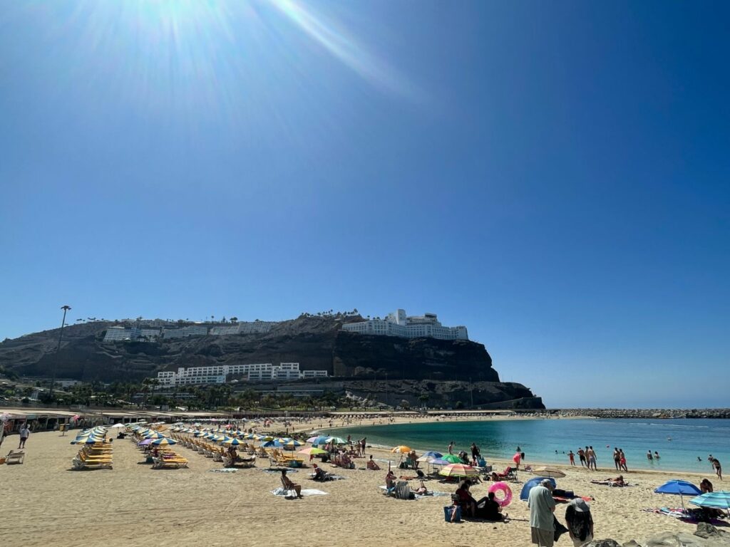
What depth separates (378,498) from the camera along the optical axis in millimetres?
13453

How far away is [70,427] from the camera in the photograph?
144 feet

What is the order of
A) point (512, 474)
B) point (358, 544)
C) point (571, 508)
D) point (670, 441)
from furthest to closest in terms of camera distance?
point (670, 441) → point (512, 474) → point (358, 544) → point (571, 508)

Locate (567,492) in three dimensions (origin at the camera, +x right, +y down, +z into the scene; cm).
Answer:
(681, 739, 1377)

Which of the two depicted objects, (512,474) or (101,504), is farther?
(512,474)

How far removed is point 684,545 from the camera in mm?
5285

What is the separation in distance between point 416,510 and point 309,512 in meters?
3.11

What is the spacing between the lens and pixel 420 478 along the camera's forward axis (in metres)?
17.9

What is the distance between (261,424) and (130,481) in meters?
48.9

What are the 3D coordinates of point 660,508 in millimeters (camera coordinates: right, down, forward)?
(9271, 7392, 12820)

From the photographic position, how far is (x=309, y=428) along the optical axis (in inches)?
2280

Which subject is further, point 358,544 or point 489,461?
point 489,461

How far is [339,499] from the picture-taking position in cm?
1312

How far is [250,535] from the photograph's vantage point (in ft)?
29.0

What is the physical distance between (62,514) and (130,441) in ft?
83.5

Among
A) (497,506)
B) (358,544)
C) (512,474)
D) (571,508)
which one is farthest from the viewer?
(512,474)

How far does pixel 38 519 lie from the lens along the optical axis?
9570 mm

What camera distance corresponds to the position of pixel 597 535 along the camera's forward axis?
32.8 feet

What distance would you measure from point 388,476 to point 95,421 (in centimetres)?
5004

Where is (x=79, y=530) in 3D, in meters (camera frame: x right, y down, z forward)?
(-6.26, 5.63, 8.95)

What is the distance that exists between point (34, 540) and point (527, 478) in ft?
61.8

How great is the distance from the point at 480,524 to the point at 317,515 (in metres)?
4.26

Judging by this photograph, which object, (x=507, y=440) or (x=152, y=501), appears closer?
(x=152, y=501)
